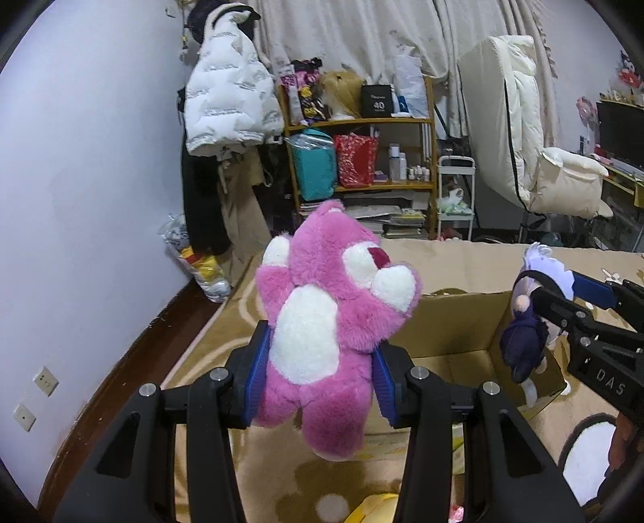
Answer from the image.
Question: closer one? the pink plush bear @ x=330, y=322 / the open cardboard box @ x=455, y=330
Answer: pink plush bear

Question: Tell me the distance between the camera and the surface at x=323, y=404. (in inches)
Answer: 3.5

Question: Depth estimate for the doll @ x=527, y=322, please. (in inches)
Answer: 4.4

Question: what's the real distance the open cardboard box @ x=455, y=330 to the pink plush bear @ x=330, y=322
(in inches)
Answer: 9.4

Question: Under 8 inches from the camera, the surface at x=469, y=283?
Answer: Nope.

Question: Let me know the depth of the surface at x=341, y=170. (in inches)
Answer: 43.6

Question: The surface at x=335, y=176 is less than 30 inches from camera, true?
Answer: Nope.

